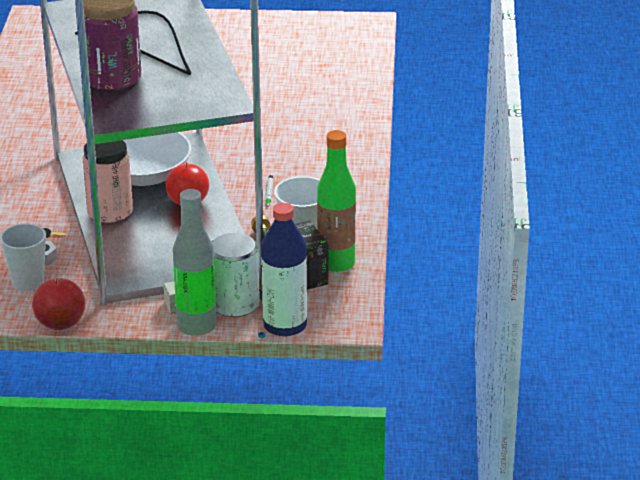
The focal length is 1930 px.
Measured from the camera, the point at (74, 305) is 9.4ft away.
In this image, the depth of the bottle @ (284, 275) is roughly 9.3ft.
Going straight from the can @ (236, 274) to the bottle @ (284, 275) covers 0.3ft.
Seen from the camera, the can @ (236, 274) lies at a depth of 9.5ft.
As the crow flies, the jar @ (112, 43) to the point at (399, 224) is 6.0ft.
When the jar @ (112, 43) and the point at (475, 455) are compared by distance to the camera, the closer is the jar @ (112, 43).
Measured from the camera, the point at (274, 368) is 13.5ft away.
